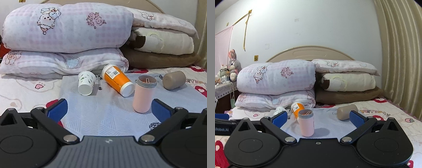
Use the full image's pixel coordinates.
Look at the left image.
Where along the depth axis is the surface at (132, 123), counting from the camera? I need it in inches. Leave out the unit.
14.7

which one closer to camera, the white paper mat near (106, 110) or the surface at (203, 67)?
white paper mat near (106, 110)

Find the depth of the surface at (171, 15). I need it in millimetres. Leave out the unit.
1107

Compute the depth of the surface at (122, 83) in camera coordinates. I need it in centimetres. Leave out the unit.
47.6

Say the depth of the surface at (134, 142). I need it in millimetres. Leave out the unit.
61

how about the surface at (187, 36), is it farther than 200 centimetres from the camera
no

